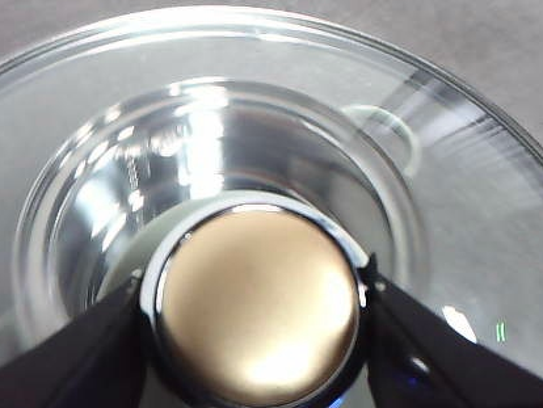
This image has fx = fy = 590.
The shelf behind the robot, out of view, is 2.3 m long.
i need the depth for pixel (443, 336)
Give it in inches. No need to be exact. Leave out the unit.
4
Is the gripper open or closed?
Closed around a round knob
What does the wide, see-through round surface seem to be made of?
It seems to be made of clear glass.
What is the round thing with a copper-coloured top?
A lid's knob
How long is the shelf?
The shelf is 2.3 m long.
Can you tell how far pixel (436, 4) is from the camera, in inches? No need to be exact. Leave out the unit.
28
